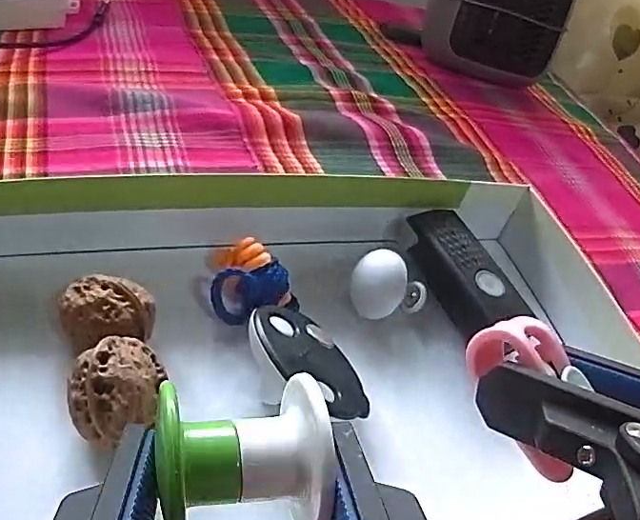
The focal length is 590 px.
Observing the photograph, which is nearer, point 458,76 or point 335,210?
point 335,210

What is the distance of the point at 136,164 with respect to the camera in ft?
0.821

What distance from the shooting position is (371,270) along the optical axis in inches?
8.31

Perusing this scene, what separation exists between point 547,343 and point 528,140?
27.5cm

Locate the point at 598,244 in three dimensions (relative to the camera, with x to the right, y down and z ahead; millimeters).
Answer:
(166, -11, 321)

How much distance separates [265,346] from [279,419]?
64 mm

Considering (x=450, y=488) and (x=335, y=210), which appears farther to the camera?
(x=335, y=210)

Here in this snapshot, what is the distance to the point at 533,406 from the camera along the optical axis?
138 millimetres

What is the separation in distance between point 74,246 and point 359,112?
7.84 inches

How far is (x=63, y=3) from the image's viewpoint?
32.5cm

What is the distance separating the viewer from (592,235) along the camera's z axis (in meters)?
0.326

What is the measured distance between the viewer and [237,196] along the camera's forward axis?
21.2 cm

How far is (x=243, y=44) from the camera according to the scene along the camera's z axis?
37.7 cm

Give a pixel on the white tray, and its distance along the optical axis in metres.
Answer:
(237,194), 0.212 metres

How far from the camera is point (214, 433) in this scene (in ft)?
0.339

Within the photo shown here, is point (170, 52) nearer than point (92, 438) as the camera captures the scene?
No

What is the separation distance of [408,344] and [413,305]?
1.6 cm

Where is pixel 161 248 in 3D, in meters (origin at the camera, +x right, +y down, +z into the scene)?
(-0.059, -0.005, 0.215)

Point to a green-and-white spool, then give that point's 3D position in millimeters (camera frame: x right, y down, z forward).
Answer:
(244, 461), at (-13, 37, 102)
